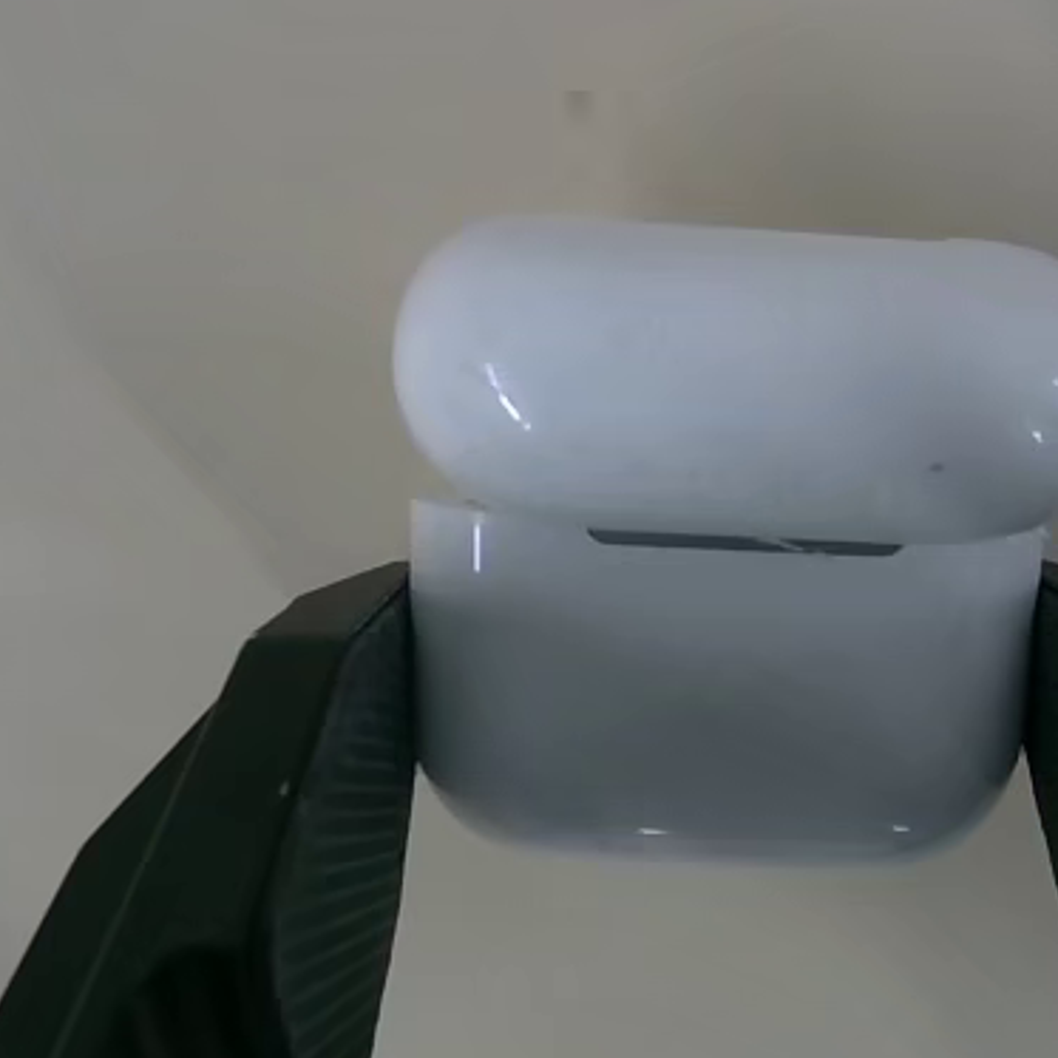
Q1. Looking at this photo, what's the depth of the glossy smooth plastic white case near (x=758, y=568)? (Unit: cm)
A1. About 8.2 centimetres

Q2. I'm wondering whether the glossy smooth plastic white case near (x=758, y=568) is less wide than 8 centimetres. Reply YES or NO.
A2. YES

